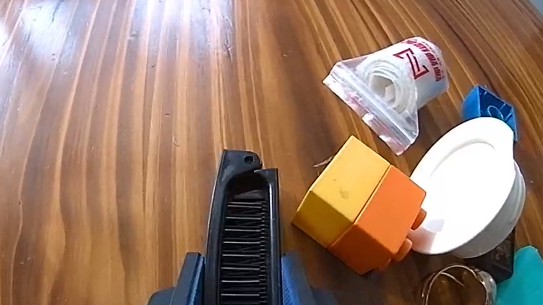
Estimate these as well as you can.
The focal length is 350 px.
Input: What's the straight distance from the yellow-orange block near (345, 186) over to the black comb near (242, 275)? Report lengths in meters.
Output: That's roughly 0.047m.
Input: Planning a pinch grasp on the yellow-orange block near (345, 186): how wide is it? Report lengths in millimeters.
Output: Around 19mm, I'd say.
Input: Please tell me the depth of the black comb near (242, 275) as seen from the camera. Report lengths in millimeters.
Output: The camera is 116mm from the black comb near (242, 275).
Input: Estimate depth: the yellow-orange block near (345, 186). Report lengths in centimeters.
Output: Around 11.8cm.
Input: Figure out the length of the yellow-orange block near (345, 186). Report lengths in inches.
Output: It's 1.7in long.
